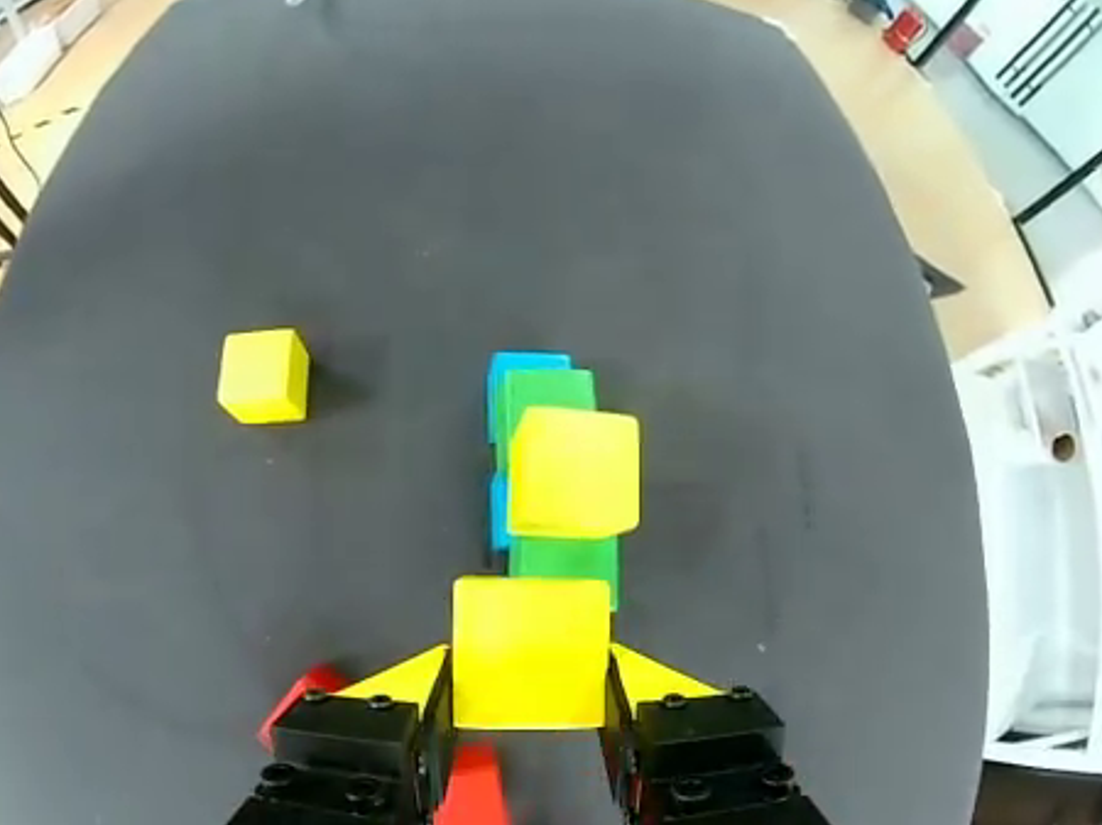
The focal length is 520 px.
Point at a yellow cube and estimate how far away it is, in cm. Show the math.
Pixel: (571, 456)
Edges: (510, 472), (637, 472)
Size in pixels = 637 − 510 = 127 px
Actual size ≈ 3.2 cm
Depth = focal length × actual size ÷ size in pixels = 520 × 3.2 ÷ 127 = 13.1 cm
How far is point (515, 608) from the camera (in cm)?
11.3
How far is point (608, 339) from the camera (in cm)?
23.8
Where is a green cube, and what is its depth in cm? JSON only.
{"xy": [527, 385], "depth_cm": 16.0}
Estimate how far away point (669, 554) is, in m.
0.22
